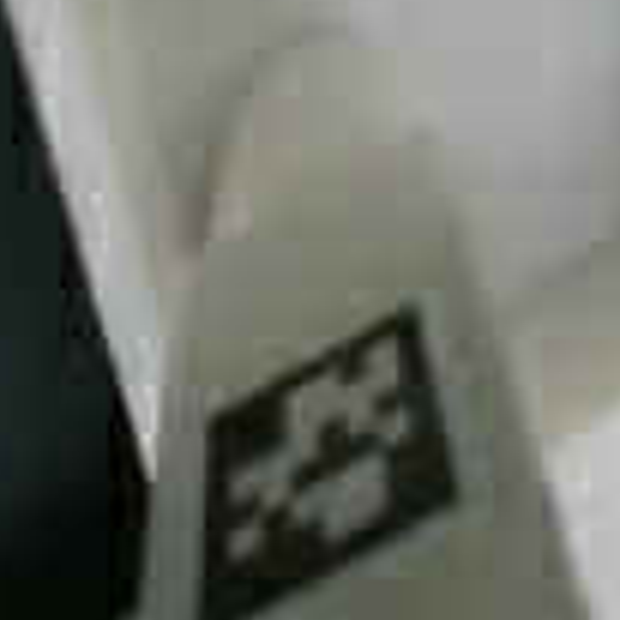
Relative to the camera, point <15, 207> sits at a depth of 144mm.
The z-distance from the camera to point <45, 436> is 152mm.
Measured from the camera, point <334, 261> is 99mm away.
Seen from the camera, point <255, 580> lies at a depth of 73mm.
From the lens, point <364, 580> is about 68mm away.
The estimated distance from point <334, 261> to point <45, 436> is 71mm.
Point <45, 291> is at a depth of 147mm.
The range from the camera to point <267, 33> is 140mm.
